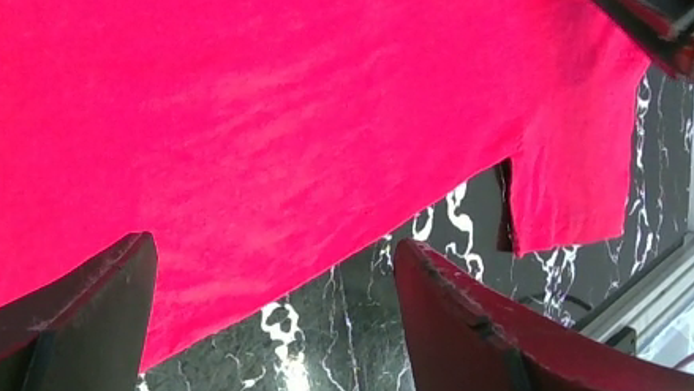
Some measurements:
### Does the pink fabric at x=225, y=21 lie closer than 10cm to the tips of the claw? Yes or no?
No.

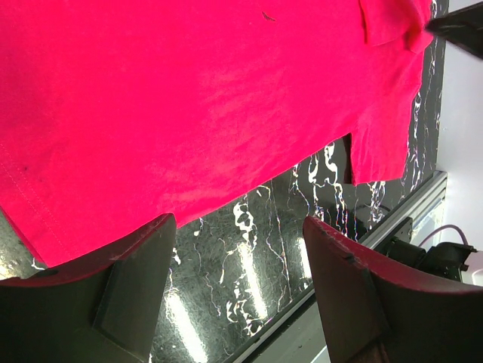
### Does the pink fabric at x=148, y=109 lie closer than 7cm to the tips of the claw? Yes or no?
No.

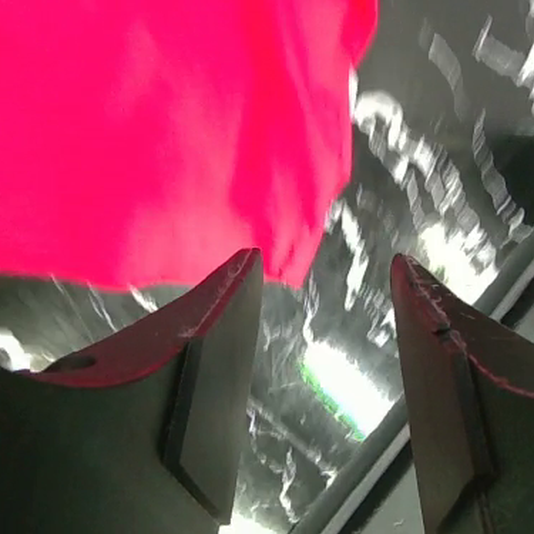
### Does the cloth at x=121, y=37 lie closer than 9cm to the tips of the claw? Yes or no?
No.

